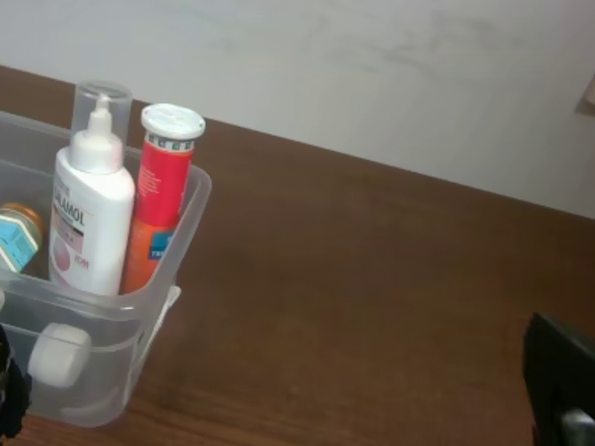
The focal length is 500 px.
the white-capped bottle at 95,184 distance from viewpoint (centimetres) = 26.7
the white-capped bottle at 95,184 horizontal side vs hand = left
